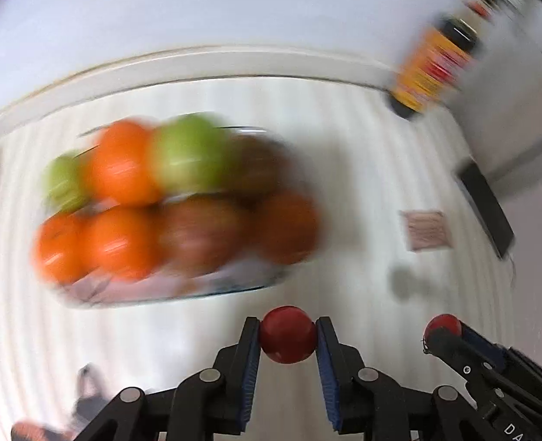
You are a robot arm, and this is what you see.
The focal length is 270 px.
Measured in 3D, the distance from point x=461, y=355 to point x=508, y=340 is 291 millimetres.
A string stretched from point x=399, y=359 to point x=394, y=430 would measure 230 millimetres.
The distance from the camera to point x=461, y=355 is 118 millimetres.
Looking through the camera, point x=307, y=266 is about 244 millimetres away.
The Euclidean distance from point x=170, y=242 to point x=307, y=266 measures 126 millimetres.
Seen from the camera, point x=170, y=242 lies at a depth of 181 millimetres.
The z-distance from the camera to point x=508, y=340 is 251 millimetres.
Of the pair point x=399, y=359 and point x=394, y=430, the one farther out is point x=399, y=359.
